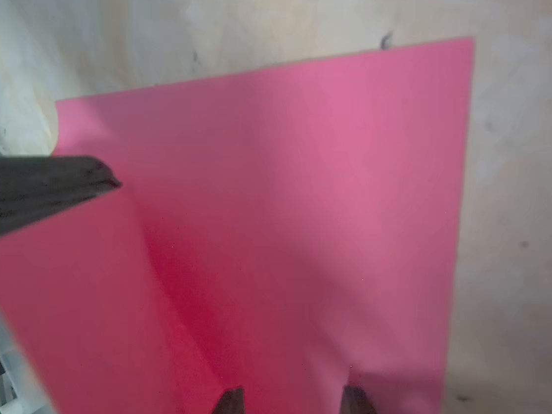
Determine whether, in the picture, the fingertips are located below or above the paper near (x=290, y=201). below
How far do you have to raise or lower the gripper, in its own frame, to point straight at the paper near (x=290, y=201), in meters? up: 0.051m
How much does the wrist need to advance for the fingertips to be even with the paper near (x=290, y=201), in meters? 0.013m
